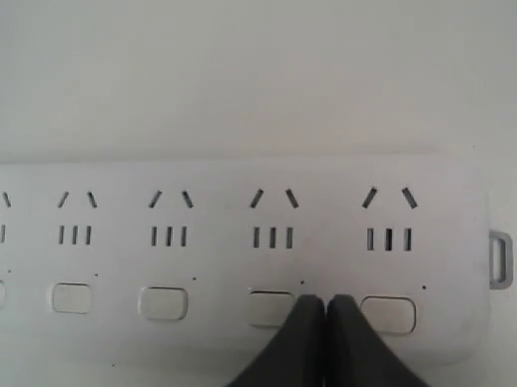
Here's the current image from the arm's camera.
the strip at pixel (241,259) distance along gripper axis: 0.058 meters
the strip at pixel (241,259) left-right relation to gripper: left
